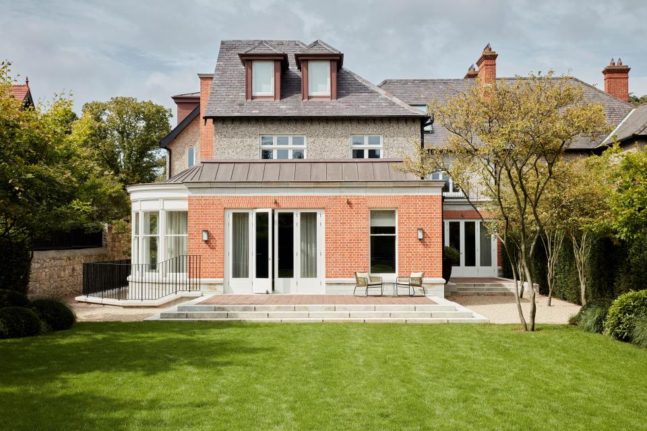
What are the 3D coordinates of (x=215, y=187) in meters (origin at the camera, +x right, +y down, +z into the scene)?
(-3.58, -0.93, 16.00)

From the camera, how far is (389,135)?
19094 mm

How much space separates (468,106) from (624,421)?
6849 millimetres

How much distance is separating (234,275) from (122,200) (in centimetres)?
2108

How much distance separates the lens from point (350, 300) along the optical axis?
46.0ft

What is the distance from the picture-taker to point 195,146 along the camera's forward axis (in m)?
22.9

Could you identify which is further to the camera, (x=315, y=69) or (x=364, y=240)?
(x=315, y=69)

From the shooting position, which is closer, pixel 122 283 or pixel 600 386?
pixel 600 386

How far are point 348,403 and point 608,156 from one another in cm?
1085

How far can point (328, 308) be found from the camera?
509 inches

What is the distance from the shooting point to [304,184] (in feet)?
52.3

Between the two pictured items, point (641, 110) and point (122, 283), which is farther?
point (641, 110)

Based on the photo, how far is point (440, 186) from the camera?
15.9 metres

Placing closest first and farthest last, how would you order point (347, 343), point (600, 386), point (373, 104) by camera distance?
point (600, 386), point (347, 343), point (373, 104)

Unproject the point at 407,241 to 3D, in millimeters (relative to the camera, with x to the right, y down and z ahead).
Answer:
(2753, 851, 15867)

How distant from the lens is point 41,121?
11773mm

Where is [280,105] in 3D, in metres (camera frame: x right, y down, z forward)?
(-1.71, -4.40, 19.30)

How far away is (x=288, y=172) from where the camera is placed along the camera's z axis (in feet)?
55.0

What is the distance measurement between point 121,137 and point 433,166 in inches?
1359

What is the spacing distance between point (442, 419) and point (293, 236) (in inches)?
423

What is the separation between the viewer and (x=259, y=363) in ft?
26.7

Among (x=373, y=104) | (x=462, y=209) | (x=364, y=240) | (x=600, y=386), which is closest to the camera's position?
(x=600, y=386)

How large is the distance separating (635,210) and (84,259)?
21.6 meters
